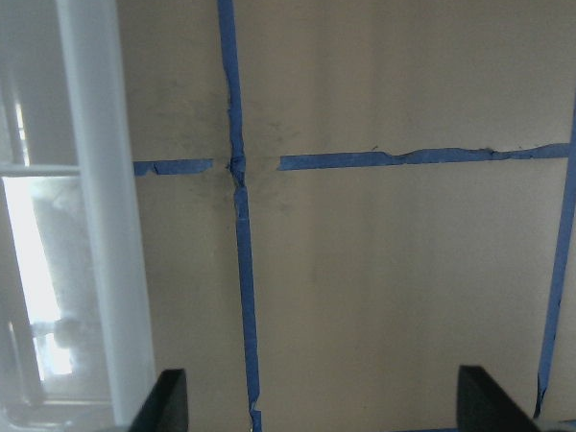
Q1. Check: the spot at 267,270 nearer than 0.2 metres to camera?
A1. no

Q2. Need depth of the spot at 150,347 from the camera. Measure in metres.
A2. 0.348

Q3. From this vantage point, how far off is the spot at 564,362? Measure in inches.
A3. 14.4

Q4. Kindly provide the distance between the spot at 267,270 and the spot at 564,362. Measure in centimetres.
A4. 26.1

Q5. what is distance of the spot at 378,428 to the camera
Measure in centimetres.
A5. 37.9

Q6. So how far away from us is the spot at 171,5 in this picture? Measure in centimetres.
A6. 28.1

